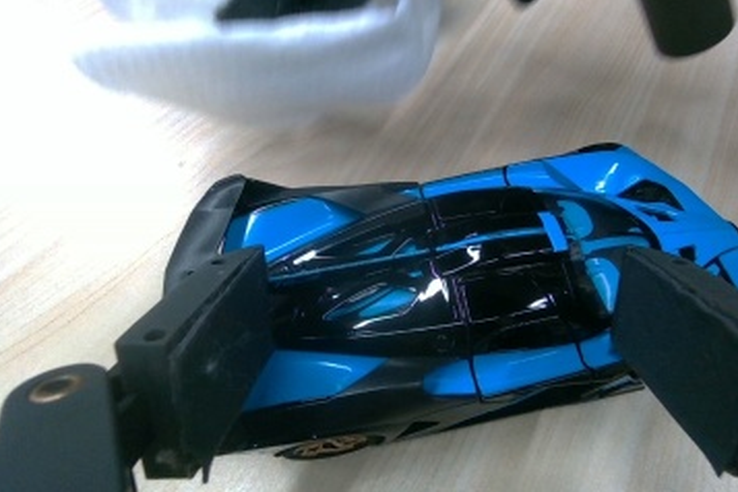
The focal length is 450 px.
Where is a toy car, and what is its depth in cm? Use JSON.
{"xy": [443, 280], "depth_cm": 9.2}
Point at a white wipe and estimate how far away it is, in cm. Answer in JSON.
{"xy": [154, 60], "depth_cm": 12.2}
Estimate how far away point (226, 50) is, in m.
0.12
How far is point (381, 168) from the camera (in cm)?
16.6
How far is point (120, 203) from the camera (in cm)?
15.8
